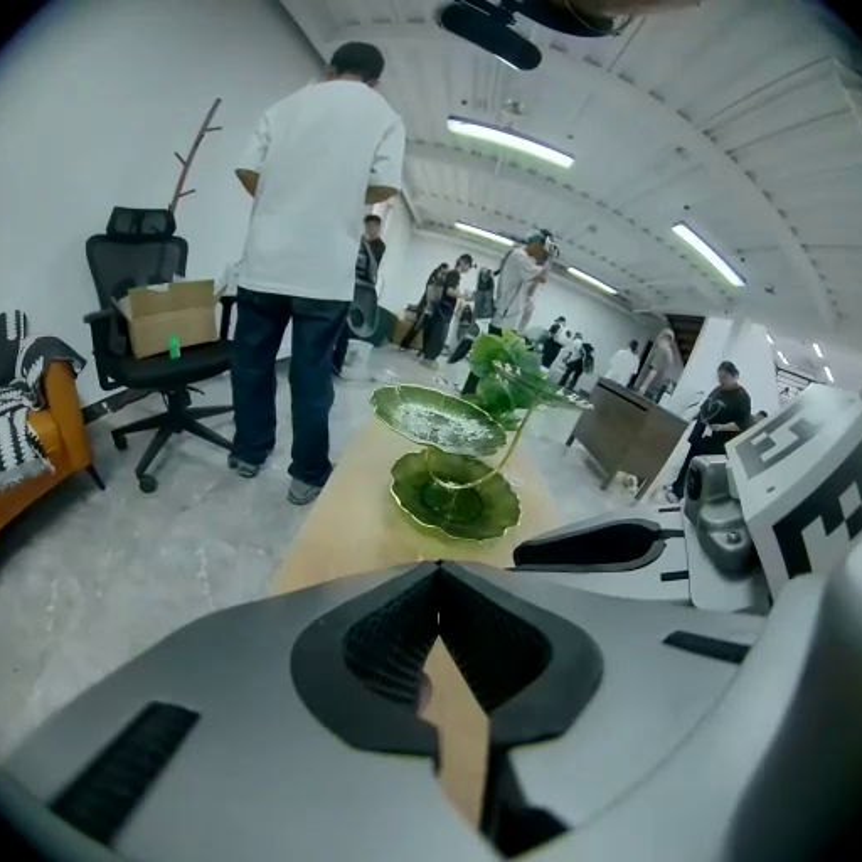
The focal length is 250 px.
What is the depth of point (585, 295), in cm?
448.1
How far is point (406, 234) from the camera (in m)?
4.48
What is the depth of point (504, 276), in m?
1.66
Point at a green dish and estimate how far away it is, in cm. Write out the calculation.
Pixel: (480, 512)
Endpoints: (392, 480), (521, 512)
Size in pixels = √((521 - 392)² + (512 - 480)²) = 133 px
Actual size ≈ 24.0 cm
Depth = focal length × actual size / size in pixels = 250 × 24.0 / 133 = 45.1 cm
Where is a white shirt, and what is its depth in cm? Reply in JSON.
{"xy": [312, 226], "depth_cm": 50.9}
